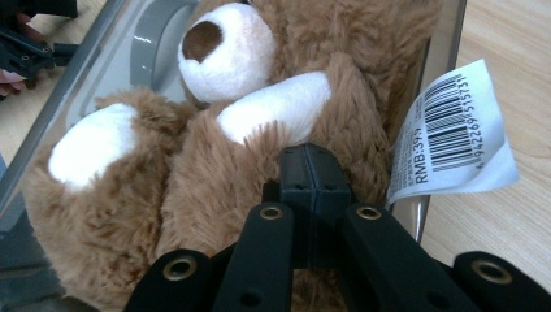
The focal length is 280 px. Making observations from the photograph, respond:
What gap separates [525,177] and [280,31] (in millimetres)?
197

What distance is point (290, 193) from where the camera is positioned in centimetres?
8.1

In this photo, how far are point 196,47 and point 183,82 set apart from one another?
0.03m

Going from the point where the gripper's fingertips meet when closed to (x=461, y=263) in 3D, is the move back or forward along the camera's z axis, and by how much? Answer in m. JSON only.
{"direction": "back", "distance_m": 0.055}

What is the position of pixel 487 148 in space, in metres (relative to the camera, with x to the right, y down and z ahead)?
(0.061, -0.002, 0.080)

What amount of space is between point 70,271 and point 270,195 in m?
0.10

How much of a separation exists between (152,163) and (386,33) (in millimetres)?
129

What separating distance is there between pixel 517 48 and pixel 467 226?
0.15m

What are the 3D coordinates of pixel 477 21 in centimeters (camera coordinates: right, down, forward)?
(17.3, -11.5, 23.7)

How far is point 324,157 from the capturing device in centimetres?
10.0

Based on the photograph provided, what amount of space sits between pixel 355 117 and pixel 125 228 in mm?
110

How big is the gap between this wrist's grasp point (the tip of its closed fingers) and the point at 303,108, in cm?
2.8

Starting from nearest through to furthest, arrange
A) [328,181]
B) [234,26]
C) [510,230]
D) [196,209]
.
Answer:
[328,181]
[196,209]
[234,26]
[510,230]

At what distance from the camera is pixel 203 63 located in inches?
5.64

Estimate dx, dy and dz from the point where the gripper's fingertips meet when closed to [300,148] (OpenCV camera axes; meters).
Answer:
(0.002, -0.011, 0.000)

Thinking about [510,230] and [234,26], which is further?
[510,230]

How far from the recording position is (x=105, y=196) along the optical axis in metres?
0.12

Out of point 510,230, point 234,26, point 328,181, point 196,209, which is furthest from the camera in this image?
point 510,230

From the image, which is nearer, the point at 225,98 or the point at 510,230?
the point at 225,98

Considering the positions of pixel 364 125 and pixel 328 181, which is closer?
pixel 328 181

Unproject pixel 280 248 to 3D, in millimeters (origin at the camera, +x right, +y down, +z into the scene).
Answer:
(1, 20, 61)

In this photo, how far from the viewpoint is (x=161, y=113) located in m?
0.14

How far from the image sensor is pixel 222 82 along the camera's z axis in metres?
0.14

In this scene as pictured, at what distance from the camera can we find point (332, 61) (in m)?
0.12

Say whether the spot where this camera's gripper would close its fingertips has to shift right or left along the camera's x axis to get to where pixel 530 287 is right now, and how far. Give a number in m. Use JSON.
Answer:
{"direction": "right", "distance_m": 0.037}

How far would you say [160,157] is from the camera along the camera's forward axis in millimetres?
139

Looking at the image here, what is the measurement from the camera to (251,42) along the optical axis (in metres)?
0.14
